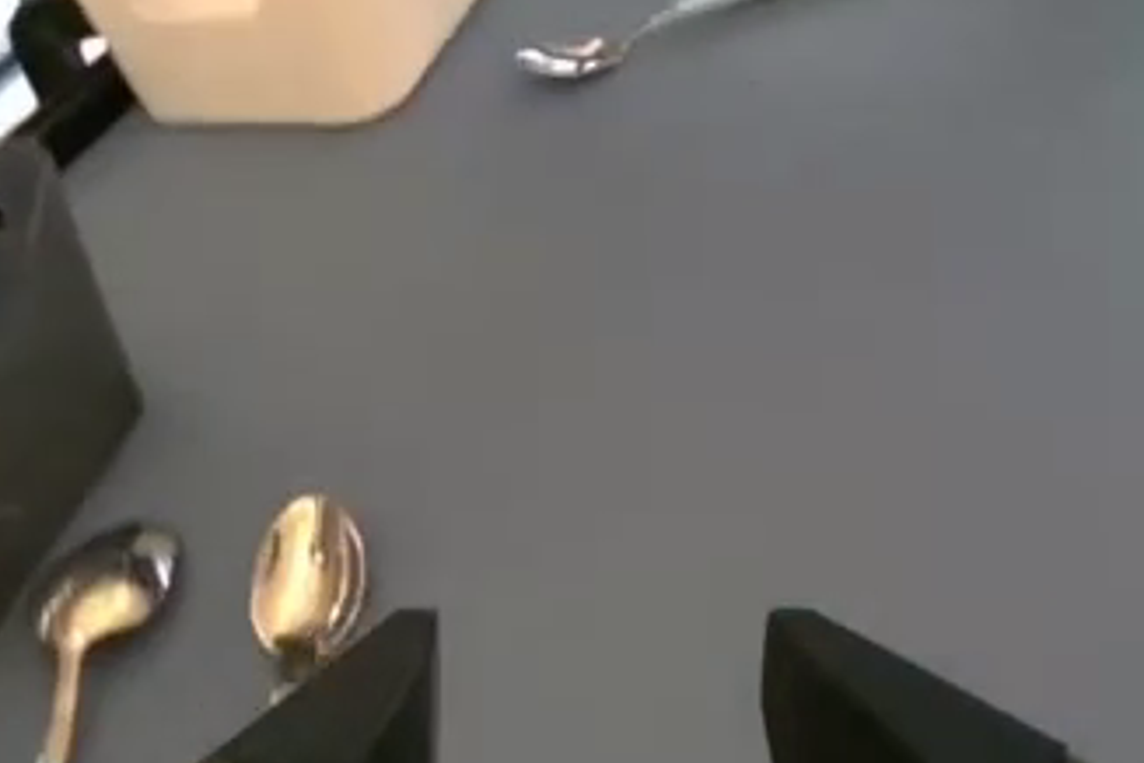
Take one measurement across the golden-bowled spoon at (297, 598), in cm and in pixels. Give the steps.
Physical span ≈ 2.6 cm
Edges: (253, 598), (365, 598)
Span in pixels = 365 - 253 = 112 px
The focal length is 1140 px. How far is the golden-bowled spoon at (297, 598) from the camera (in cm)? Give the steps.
Depth = focal length · physical span / span in pixels = 1140 · 2.6 / 112 = 26.5 cm
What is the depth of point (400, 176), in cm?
40.6
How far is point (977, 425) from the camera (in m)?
0.276
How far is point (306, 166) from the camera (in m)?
0.425
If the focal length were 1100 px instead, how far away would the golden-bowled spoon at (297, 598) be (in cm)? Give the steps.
Depth = focal length · physical span / span in pixels = 1100 · 2.6 / 112 = 25.5 cm
